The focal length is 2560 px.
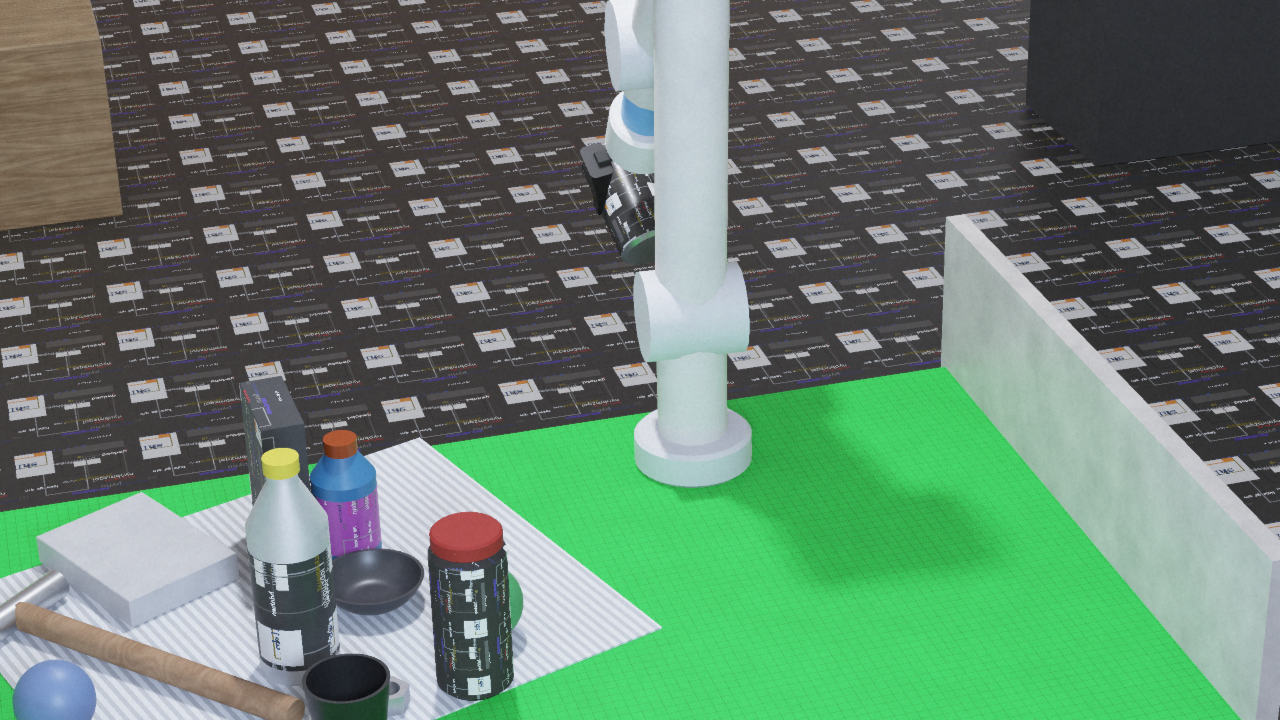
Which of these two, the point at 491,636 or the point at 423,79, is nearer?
the point at 491,636

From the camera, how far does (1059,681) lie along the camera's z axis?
2.128 meters

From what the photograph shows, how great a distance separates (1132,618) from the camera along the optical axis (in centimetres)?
221.0

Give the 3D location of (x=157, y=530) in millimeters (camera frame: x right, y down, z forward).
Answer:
(-438, 155, 2322)

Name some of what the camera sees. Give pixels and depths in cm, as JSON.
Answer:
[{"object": "box", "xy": [137, 558], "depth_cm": 228.0}]

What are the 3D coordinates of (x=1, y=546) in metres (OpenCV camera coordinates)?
(-0.589, 0.172, 2.360)

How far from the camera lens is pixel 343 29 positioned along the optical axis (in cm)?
559.6

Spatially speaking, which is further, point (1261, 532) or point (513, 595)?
point (513, 595)

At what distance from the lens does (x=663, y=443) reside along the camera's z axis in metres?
2.431

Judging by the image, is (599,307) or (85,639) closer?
(85,639)

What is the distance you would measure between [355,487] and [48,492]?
5.544 ft

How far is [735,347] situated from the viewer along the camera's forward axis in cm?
238.5

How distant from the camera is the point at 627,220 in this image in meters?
2.638

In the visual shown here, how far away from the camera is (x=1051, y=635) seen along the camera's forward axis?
2.189 meters

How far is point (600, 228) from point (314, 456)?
0.922 metres

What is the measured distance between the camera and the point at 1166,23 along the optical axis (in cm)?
472.5

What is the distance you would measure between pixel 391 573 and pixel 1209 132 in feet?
9.686

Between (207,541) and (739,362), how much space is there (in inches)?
76.32
